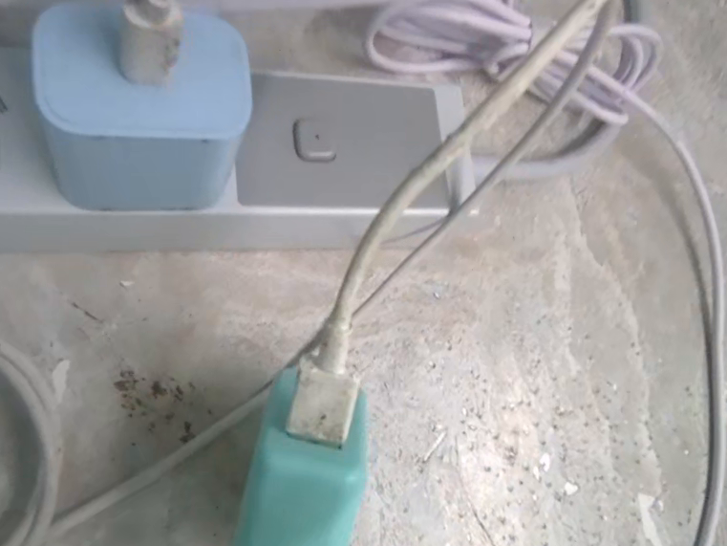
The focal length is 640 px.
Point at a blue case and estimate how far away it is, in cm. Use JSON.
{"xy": [141, 141], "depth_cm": 14.0}
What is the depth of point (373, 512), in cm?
20.4
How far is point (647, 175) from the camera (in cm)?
26.7
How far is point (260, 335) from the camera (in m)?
0.206
